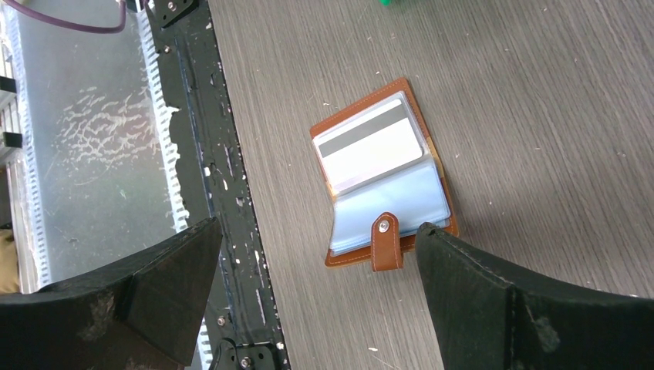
Projected onto the approach axis, the distance from the fingertips to the leather wallet at x=381, y=165 comes to 12 cm.
Taken left-right from the claw, the leather wallet at x=381, y=165 is located 5 cm right.
